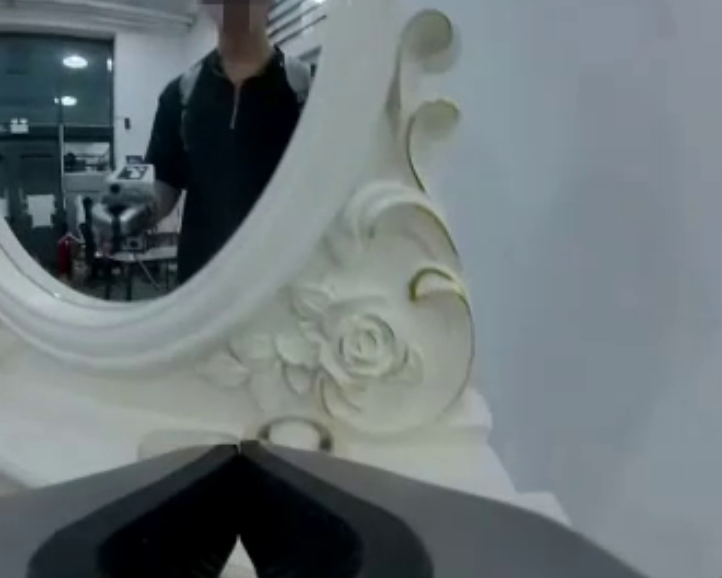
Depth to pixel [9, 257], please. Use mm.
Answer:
219 mm
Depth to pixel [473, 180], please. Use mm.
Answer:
233 mm
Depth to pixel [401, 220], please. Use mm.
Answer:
227 mm
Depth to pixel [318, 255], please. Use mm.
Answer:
227 mm
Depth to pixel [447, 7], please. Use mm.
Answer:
197 mm
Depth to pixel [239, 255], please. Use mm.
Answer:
222 mm
